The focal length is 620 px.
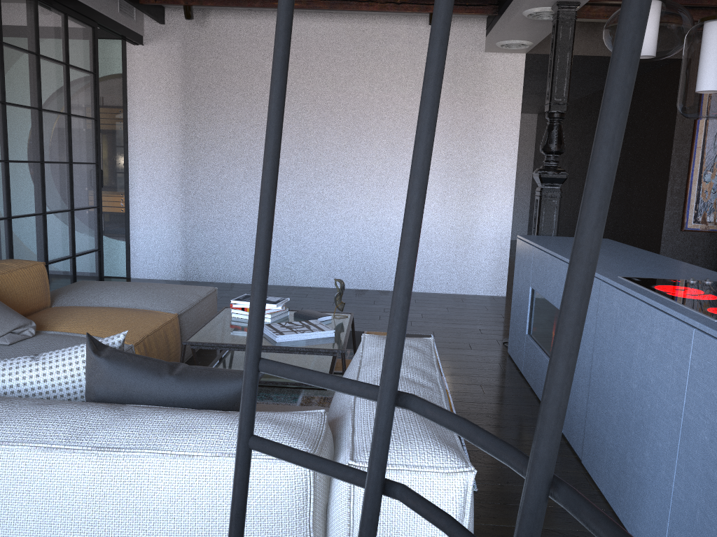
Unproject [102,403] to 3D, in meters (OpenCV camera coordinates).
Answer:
(-0.62, 0.32, 1.49)

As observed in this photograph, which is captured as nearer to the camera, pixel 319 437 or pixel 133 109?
pixel 319 437

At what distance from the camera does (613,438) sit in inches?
92.8

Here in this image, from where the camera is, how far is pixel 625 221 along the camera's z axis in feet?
23.7

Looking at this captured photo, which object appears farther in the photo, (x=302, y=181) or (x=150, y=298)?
(x=302, y=181)

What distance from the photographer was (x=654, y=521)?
1981 millimetres

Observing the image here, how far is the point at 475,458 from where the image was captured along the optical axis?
8.95ft

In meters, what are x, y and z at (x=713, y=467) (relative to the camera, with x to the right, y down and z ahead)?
(0.94, 0.52, 1.65)

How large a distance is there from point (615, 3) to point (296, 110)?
3.04 meters

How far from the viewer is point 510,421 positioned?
10.4 ft

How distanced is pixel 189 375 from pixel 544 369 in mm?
2303

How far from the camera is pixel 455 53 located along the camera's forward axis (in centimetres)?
607

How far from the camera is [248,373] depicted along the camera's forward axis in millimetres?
458

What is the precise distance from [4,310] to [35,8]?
8.68 ft

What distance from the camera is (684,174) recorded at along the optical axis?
6156 millimetres

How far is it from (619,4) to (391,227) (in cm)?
284

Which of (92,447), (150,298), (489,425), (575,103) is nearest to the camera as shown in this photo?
(92,447)

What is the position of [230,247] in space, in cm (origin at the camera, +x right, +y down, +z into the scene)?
(-133, -26, 648)

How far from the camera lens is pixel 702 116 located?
2.15m

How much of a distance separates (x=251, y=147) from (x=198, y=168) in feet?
1.93

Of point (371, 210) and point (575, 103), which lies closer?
point (371, 210)

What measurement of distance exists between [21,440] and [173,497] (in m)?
0.35

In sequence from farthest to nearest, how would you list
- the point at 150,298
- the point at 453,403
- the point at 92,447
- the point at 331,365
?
the point at 150,298
the point at 453,403
the point at 331,365
the point at 92,447
